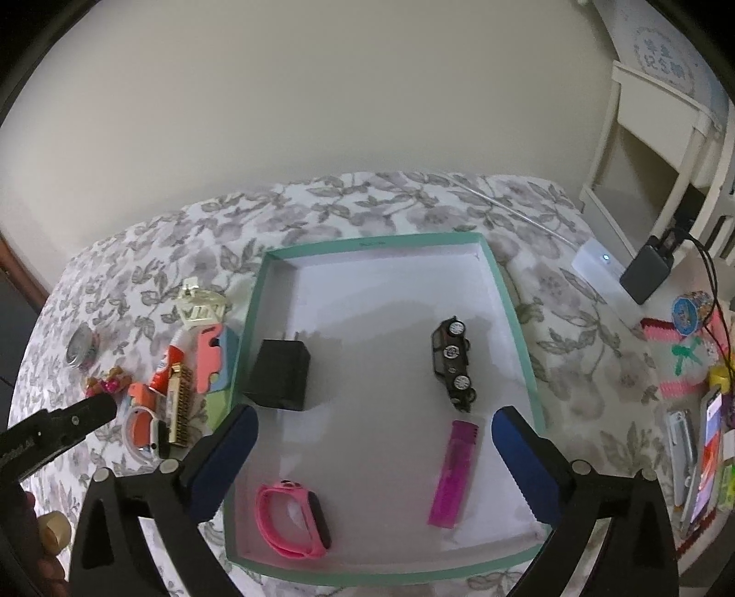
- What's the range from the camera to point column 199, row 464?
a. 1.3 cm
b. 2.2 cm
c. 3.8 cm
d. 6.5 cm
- d.
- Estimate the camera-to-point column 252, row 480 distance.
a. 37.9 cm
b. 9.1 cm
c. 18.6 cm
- c.
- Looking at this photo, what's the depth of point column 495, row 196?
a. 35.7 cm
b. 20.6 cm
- a.
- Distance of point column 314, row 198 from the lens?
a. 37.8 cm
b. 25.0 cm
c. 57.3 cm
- a.
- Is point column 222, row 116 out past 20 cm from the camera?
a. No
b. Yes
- b.
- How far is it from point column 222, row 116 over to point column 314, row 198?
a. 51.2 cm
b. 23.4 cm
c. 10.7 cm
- b.
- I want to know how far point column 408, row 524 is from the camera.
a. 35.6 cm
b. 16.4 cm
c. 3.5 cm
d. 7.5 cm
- b.
